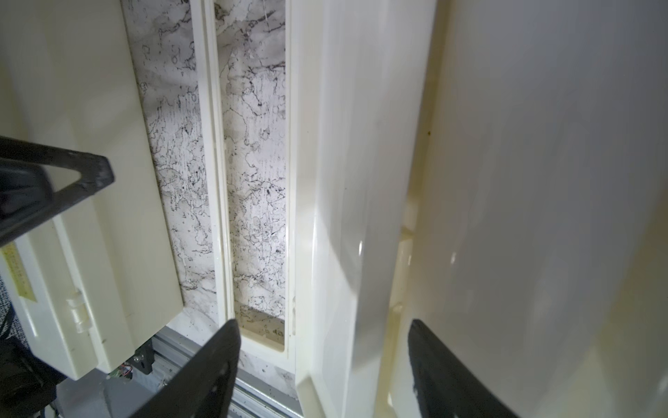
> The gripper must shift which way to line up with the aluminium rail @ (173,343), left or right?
left
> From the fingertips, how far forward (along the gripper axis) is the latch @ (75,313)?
about 6.6 centimeters
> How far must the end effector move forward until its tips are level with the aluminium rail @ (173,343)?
about 12.6 centimeters
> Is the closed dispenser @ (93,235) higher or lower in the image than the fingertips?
higher
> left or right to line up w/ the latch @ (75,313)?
left
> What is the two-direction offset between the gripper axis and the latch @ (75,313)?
20.1 centimeters left, then 6.7 centimeters down
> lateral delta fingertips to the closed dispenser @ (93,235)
18.7 centimeters left
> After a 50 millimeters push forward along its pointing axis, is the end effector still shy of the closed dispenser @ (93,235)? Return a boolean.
true
